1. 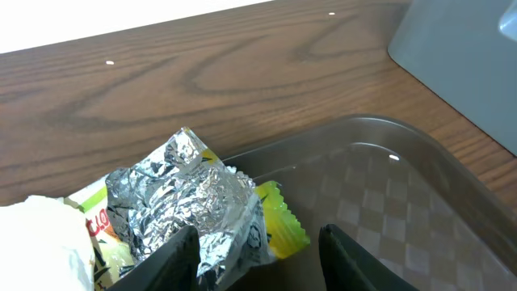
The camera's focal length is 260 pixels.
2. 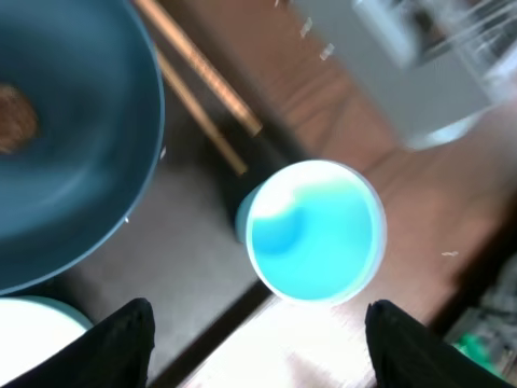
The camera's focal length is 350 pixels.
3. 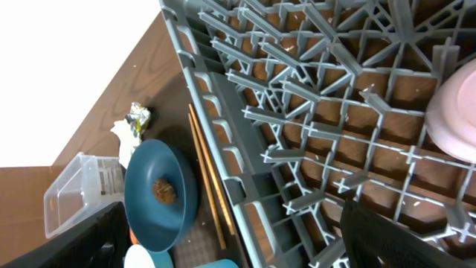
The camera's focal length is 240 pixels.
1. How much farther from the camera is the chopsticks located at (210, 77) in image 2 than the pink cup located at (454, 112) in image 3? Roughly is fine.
11 cm
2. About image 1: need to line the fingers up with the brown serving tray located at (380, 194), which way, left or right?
right
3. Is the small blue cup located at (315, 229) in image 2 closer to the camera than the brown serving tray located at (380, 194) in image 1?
no
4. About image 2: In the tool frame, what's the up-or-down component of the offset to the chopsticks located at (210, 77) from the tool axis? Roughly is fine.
4 cm up
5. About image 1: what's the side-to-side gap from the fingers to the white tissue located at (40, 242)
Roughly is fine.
9 cm left
